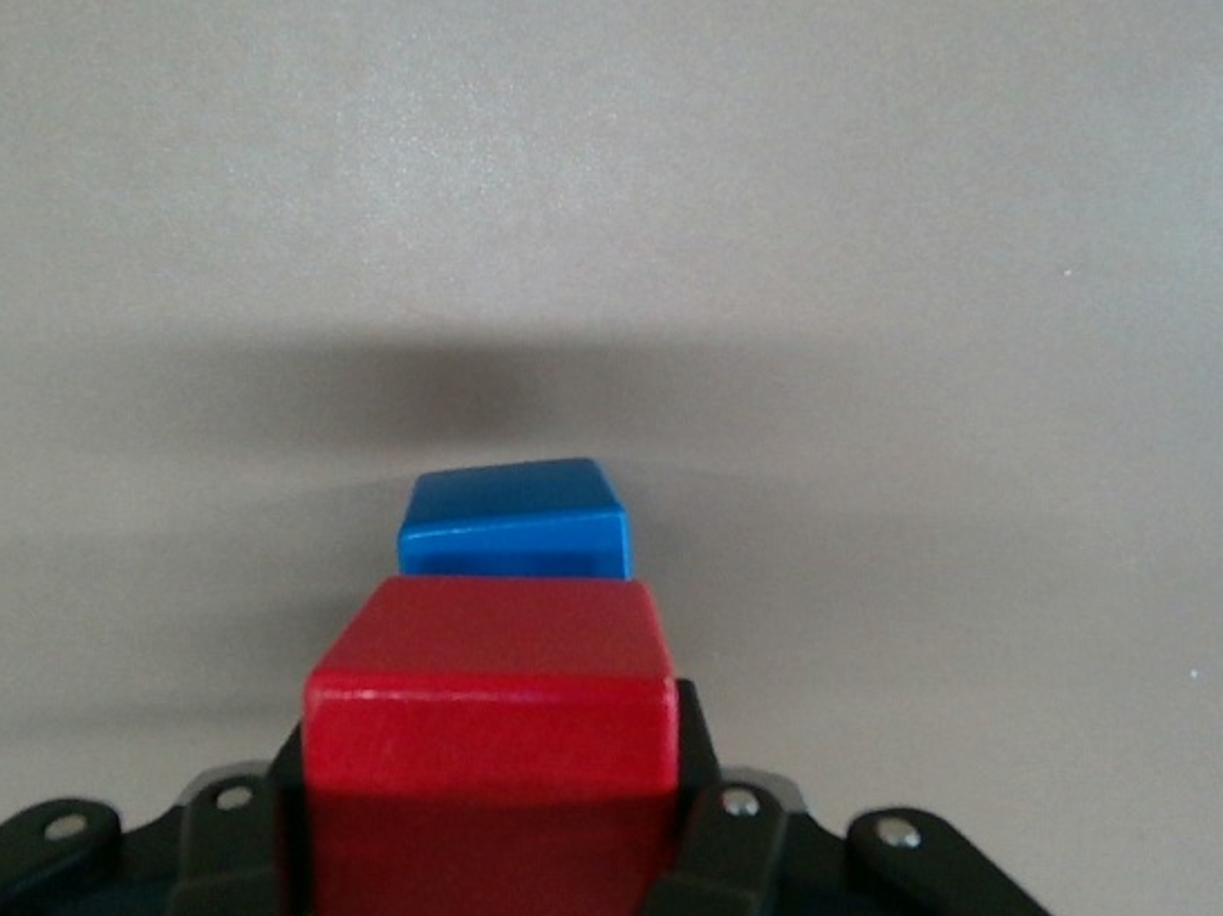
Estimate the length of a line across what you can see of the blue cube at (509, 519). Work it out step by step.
Actual span: about 4.9 cm
Endpoints: (404, 519), (628, 519)
Span in the image = 628 - 404 = 224 px
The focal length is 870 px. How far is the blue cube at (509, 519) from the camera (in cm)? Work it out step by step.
Depth = focal length * actual span / span in the image = 870 * 4.9 / 224 = 19.0 cm
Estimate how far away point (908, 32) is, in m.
0.223
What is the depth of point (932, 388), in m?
0.239
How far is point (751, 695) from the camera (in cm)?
24.9
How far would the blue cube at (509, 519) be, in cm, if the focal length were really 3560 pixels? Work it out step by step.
Depth = focal length * actual span / span in the image = 3560 * 4.9 / 224 = 77.9 cm
